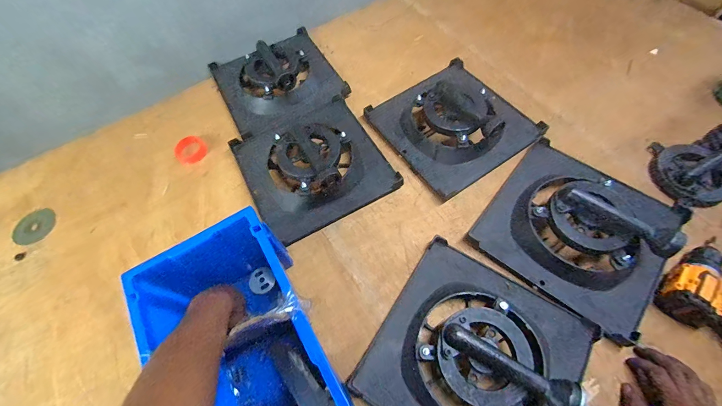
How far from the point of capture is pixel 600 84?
2.535ft

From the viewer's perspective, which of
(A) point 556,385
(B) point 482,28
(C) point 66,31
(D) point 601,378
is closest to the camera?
(A) point 556,385

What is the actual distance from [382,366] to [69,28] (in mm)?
932

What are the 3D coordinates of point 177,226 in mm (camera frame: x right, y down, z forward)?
(-394, 50, 674)

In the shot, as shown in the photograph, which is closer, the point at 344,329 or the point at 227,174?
the point at 344,329

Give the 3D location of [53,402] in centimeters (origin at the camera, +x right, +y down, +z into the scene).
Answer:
(-51.3, 33.2, 52.4)

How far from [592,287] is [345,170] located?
0.50 m

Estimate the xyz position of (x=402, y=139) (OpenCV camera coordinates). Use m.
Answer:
(0.096, -0.146, 0.721)

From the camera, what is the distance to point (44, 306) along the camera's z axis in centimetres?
61.9

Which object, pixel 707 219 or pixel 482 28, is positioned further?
pixel 482 28

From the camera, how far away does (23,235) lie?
68.2 centimetres

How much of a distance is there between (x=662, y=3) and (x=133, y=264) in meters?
1.58

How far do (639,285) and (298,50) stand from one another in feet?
2.87

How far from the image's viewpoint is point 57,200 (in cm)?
72.3

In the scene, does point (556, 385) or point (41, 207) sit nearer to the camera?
point (556, 385)

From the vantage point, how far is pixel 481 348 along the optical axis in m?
0.44

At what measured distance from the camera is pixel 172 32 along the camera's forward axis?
2.542ft

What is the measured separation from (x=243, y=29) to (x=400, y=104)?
47.5 centimetres

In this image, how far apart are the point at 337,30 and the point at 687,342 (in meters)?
1.06

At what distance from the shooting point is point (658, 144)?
0.68m

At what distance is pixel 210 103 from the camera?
2.792ft

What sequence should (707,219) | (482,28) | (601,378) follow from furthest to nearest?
(482,28), (707,219), (601,378)

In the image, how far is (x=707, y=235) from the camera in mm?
593
